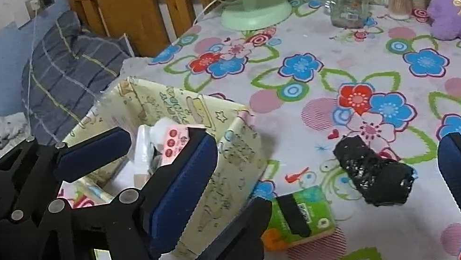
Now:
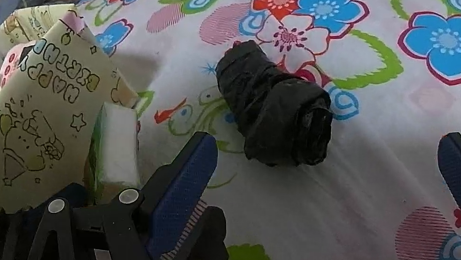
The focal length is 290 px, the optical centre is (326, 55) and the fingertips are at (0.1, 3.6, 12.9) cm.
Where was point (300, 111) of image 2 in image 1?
[403, 179]
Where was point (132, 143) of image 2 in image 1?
[273, 195]
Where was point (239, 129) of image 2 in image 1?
[356, 187]
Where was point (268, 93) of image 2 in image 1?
[381, 170]
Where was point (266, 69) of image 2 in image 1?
[372, 154]
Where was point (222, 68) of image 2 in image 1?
[342, 152]
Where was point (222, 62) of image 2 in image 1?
[339, 148]
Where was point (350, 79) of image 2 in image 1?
[411, 158]
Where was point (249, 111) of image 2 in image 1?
[366, 178]
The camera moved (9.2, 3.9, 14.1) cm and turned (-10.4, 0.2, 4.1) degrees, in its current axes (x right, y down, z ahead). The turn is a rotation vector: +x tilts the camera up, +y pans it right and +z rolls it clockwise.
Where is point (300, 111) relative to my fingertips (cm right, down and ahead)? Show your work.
Same point in image 1: (403, 179)
Lens distortion: too large to triangulate
Depth ≈ 13.2 cm
Right of the camera = (x - centre x) × depth / focal length = (300 - 326) × 13.2 / 290 = -1.2 cm
Down from the camera = (y - centre y) × depth / focal length = (111 - 55) × 13.2 / 290 = 2.5 cm
From the fingertips = (right, down, depth) - fingertips = (-1.2, 2.5, 13.2) - (0.1, 3.6, 12.9) = (-1.3, -1.1, 0.3) cm
If I closed now, would that point be between the fingertips? maybe
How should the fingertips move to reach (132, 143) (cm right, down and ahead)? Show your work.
Same point in image 1: (273, 195)
Lens distortion: too large to triangulate
Depth ≈ 15.2 cm
Right of the camera ≈ -12.6 cm
Down from the camera ≈ 5.7 cm
From the fingertips = (right, down, depth) - fingertips = (-12.6, 5.7, 15.2) - (0.1, 3.6, 12.9) = (-12.7, 2.1, 2.3) cm
If I closed now, would that point be between the fingertips? no
